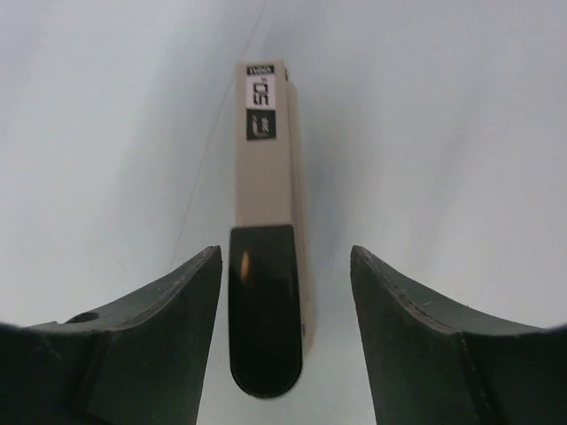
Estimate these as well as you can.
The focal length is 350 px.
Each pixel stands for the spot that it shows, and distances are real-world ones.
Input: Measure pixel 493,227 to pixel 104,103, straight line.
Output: 8.8 in.
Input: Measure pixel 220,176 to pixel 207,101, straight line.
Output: 1.7 in.
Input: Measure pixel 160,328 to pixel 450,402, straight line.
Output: 2.4 in.
